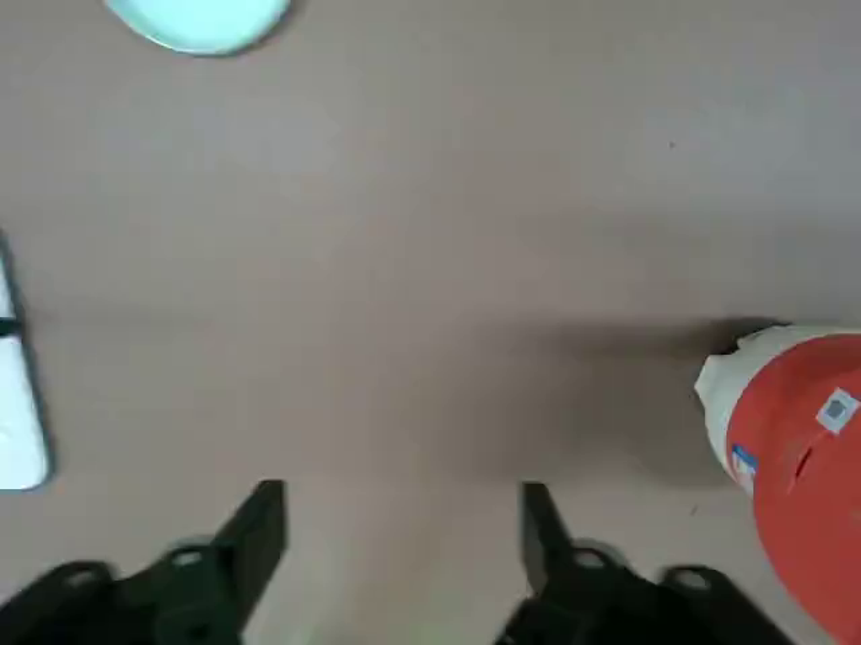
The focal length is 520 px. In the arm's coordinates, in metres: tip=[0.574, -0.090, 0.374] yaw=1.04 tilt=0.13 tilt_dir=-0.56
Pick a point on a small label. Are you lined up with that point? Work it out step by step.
Small label: pixel (837, 407)
Where the gripper would land: (432, 283)
Offset right in the picture ≈ 0.286 m
Offset up in the picture ≈ -0.058 m
Picture right, in the arm's axes = (cos(yaw), sin(yaw)) = (cos(1.04), sin(1.04)) = (0.506, 0.862)
Picture up, in the arm's axes = (-sin(yaw), cos(yaw)) = (-0.862, 0.506)
Move = offset right × picture right + offset up × picture up = 0.286 × (0.506, 0.862) + (-0.058) × (-0.862, 0.506) = (0.195, 0.217) m
Goal = tip + move = (0.574, -0.090) + (0.195, 0.217) = (0.769, 0.127) m
Distance to move = √(0.195² + 0.217²) = 0.292 m
Lined up (within 0.02 m)? 0.292 ≥ 0.02, so no
